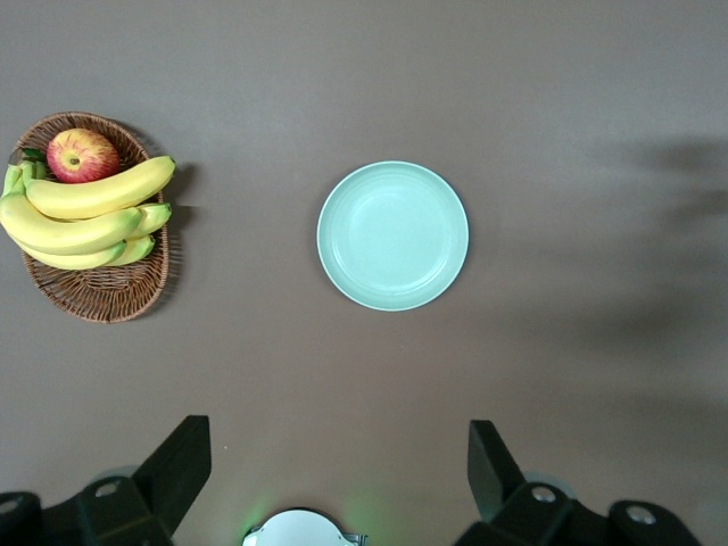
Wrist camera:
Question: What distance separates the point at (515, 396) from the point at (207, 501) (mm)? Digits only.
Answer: 521

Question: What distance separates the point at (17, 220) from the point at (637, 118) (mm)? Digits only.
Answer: 771

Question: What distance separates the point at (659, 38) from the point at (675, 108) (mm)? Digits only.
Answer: 87

